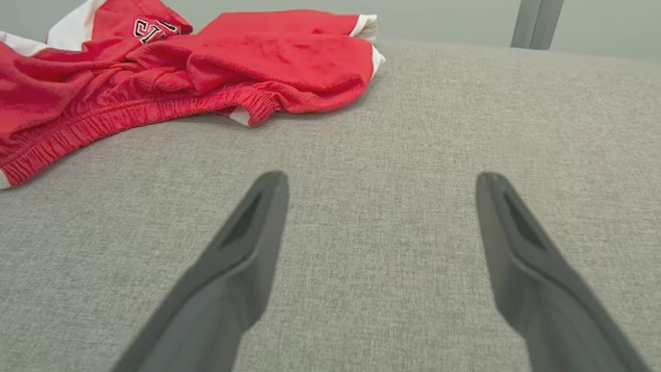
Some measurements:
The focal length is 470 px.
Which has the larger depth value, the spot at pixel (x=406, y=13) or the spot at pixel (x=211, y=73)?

spot at pixel (x=406, y=13)

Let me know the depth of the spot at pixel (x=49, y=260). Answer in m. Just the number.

0.237

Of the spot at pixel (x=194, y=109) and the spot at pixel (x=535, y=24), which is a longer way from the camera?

spot at pixel (x=535, y=24)

